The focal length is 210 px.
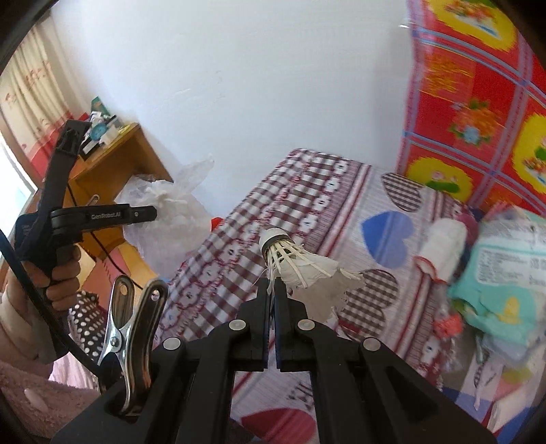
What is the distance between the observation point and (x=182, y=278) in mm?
261

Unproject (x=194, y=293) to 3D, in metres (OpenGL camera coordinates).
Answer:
(-0.101, -0.078, -0.245)

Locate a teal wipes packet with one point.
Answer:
(505,273)

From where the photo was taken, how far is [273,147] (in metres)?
0.42

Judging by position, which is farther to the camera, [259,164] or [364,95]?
[259,164]

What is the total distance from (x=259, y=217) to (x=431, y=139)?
268mm

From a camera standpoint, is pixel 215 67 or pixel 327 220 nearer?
pixel 327 220

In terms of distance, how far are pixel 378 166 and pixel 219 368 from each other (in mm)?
345

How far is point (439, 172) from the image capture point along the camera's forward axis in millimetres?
232

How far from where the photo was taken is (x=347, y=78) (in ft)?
0.71

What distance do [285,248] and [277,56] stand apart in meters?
0.29

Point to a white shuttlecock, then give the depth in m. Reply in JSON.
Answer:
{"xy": [297, 263], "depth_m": 0.139}

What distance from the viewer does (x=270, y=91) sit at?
1.003 ft

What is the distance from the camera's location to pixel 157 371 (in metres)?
0.05

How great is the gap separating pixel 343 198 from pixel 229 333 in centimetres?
25.3

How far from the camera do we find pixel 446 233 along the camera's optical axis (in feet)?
0.61

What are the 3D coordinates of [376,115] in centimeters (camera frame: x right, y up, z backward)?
(14.3, 16.2, -23.9)

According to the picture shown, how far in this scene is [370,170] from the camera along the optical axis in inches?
11.64
